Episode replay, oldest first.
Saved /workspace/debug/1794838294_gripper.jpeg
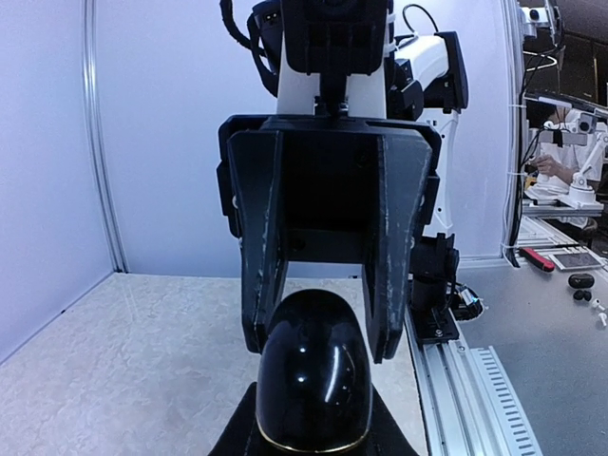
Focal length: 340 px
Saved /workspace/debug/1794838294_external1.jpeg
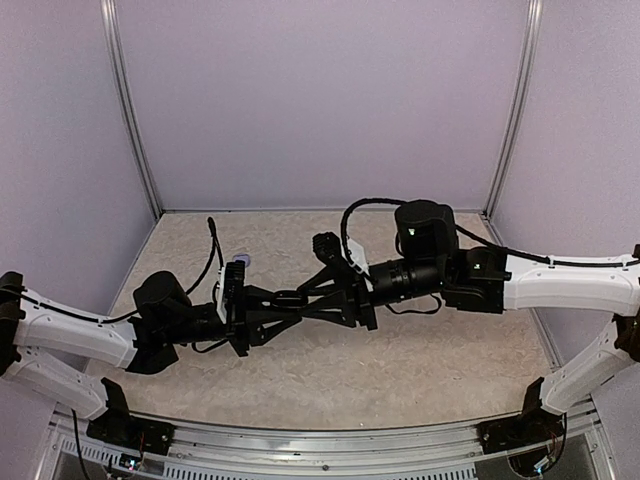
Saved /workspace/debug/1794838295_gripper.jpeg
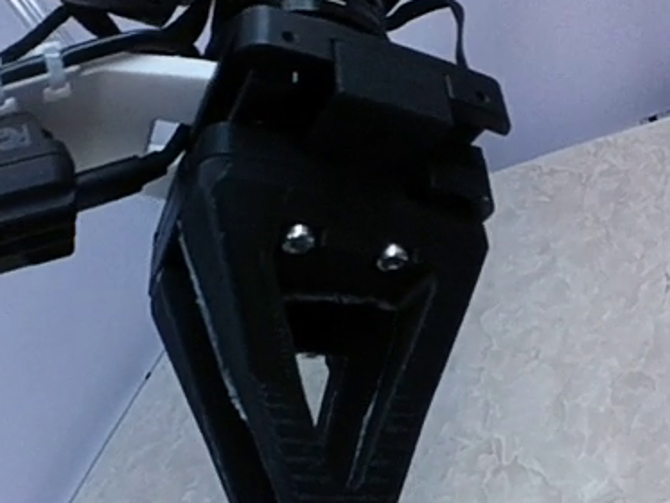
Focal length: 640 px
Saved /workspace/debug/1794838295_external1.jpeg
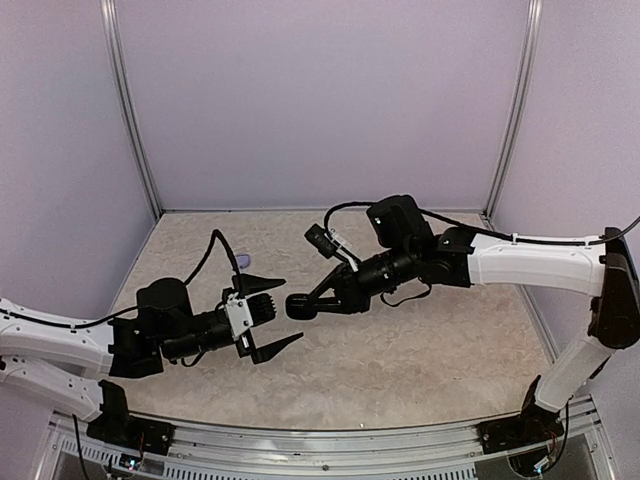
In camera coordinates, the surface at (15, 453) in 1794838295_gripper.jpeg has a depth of 63cm.
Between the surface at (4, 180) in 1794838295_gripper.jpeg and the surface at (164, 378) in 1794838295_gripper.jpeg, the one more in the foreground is the surface at (4, 180) in 1794838295_gripper.jpeg.
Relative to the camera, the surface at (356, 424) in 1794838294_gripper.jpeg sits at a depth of 6cm.
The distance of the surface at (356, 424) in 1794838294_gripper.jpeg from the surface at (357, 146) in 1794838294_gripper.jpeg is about 10cm.
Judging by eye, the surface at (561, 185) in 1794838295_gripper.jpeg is 59cm from the camera.
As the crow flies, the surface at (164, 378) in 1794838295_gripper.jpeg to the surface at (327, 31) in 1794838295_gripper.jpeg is 67cm.
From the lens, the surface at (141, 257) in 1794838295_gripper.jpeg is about 87cm away.
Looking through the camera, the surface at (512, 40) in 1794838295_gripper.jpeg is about 67cm away.
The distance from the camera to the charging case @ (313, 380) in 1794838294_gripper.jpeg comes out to 6cm.
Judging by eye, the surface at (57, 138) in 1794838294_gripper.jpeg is 62cm from the camera.
